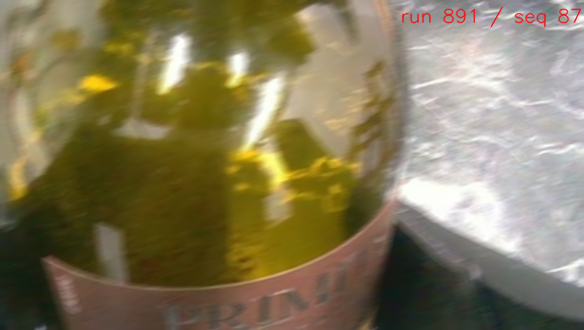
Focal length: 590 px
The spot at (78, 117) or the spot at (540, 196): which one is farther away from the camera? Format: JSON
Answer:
{"value": "spot at (540, 196)"}
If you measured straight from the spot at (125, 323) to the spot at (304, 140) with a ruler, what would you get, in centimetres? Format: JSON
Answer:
{"value_cm": 3.8}
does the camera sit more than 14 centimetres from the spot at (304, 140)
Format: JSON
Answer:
{"value": false}
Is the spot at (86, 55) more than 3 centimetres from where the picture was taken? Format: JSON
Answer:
{"value": true}
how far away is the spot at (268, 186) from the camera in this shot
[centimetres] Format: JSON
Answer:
{"value_cm": 7.7}
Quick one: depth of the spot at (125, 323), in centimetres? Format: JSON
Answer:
{"value_cm": 8.6}
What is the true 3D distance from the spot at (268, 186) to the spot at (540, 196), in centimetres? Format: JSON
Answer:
{"value_cm": 25.0}
